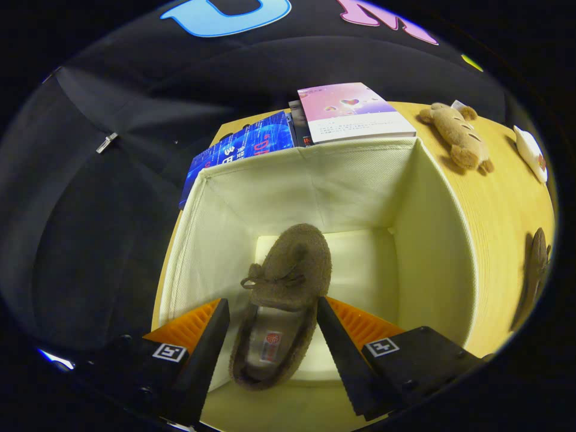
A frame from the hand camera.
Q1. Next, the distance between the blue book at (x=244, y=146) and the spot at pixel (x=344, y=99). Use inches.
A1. 8.6 inches

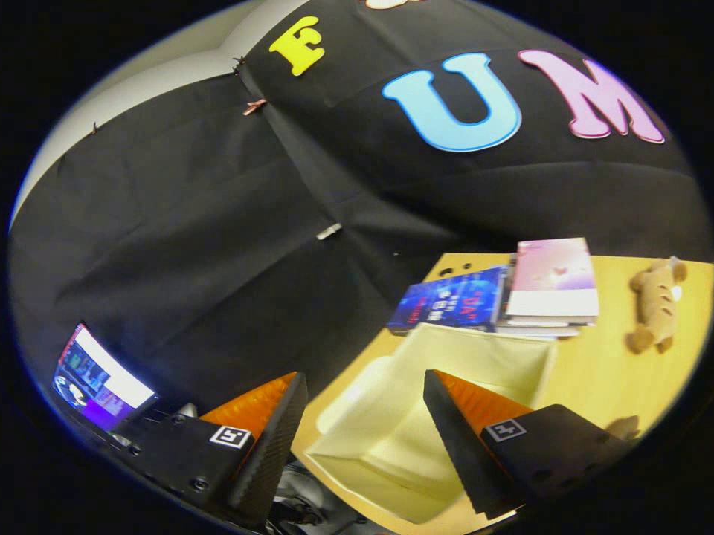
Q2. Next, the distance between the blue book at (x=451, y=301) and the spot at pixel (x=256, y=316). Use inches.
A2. 24.6 inches

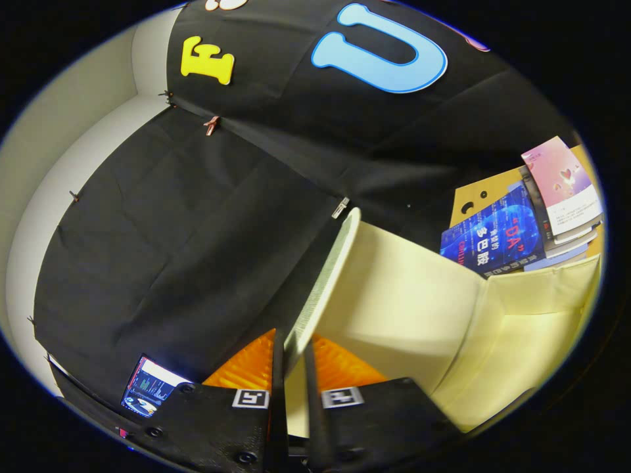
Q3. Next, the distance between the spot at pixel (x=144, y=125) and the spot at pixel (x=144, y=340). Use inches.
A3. 51.4 inches

